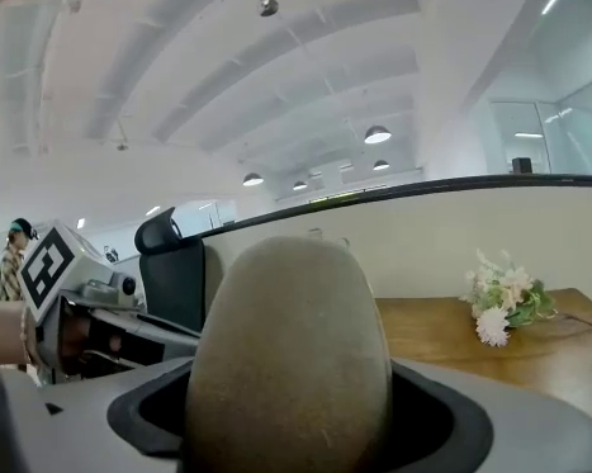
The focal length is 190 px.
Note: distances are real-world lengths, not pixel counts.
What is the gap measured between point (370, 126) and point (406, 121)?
88.4cm

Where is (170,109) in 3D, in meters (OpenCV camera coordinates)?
(-2.303, -2.455, 2.939)

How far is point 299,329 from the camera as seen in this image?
62 millimetres

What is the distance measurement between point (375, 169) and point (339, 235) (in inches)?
221.41

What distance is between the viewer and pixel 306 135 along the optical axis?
461.5 centimetres

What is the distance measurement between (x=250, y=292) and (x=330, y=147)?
18.845 ft

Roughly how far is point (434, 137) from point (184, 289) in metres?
4.619

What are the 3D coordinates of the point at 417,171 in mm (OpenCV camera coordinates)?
(3433, -1917, 4906)

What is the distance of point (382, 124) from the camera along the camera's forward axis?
4279 millimetres

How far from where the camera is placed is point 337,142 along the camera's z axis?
16.267ft

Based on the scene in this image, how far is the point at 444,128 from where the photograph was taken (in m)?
2.659

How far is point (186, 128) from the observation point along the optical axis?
11.844ft

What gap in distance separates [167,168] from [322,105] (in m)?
3.772

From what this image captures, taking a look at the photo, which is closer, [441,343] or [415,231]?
[441,343]

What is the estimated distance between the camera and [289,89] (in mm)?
3203

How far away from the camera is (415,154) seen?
4705mm

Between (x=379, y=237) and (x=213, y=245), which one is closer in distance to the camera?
(x=379, y=237)

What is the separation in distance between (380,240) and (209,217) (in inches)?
223.61

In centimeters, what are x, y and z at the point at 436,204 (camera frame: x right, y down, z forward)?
(33.9, -8.5, 40.8)

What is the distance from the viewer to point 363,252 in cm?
49.3

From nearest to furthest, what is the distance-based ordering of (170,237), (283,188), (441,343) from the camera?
(441,343), (170,237), (283,188)

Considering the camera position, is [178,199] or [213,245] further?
[178,199]

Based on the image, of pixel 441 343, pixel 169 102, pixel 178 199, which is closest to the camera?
pixel 441 343
